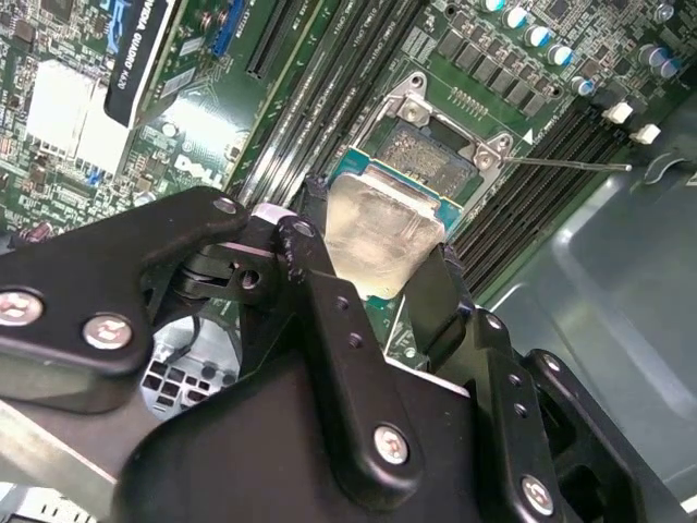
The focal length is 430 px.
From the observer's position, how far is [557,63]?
7.66 inches

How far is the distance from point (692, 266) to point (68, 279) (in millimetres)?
218

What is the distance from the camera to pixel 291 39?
0.637ft

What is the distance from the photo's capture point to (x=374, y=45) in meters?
0.196

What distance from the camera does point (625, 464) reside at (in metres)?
0.087

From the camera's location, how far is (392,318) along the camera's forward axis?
28.6 centimetres

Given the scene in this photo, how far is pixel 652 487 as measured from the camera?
0.085m

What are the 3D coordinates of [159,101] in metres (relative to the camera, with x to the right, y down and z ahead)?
(-0.067, -0.056, 0.153)

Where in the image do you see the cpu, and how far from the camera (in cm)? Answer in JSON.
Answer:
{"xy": [380, 232], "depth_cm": 14.6}

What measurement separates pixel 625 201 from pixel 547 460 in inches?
7.76

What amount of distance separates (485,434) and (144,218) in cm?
7.7

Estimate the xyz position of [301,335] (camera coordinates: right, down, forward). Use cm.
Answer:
(-0.9, 1.5, 8.8)

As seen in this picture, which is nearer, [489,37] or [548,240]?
[489,37]

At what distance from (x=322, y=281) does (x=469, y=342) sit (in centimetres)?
4.5

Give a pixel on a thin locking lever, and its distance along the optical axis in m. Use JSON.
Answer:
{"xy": [565, 165], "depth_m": 0.227}

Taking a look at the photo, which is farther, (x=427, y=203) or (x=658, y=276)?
(x=658, y=276)

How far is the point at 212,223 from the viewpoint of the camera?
0.314 ft

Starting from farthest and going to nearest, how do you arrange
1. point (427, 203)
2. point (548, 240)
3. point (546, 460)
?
point (548, 240)
point (427, 203)
point (546, 460)

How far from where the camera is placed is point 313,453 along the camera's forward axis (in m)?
0.062
